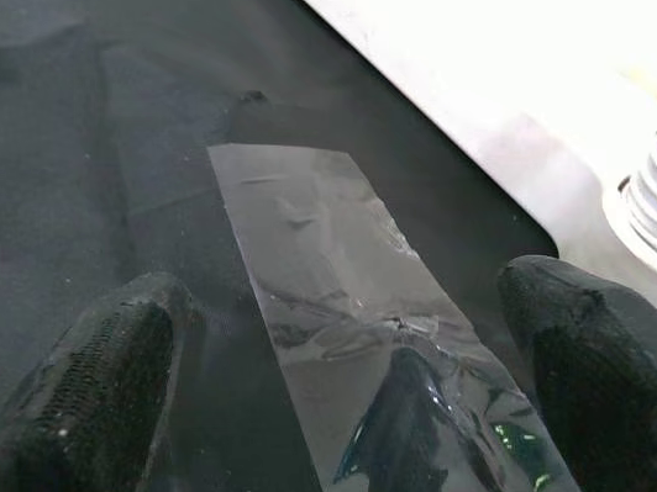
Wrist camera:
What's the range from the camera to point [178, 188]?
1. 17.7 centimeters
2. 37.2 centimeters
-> 1. 17.7 centimeters
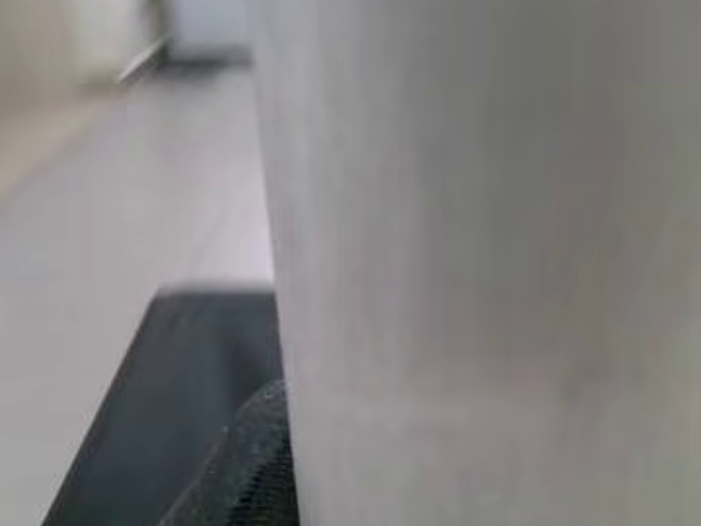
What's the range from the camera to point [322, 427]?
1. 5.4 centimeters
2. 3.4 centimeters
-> 1. 5.4 centimeters
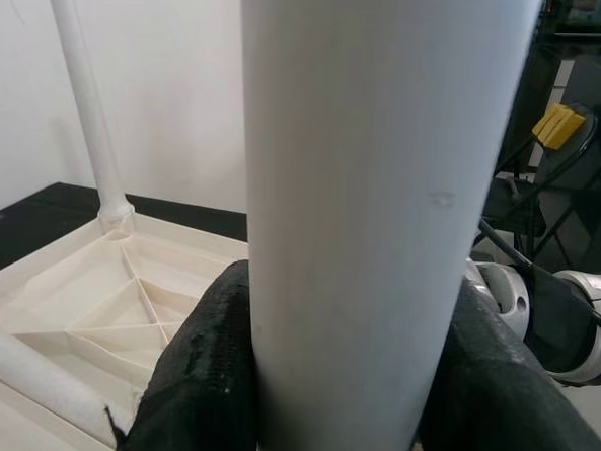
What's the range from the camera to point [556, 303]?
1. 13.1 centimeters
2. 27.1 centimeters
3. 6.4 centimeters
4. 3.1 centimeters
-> 2. 27.1 centimeters
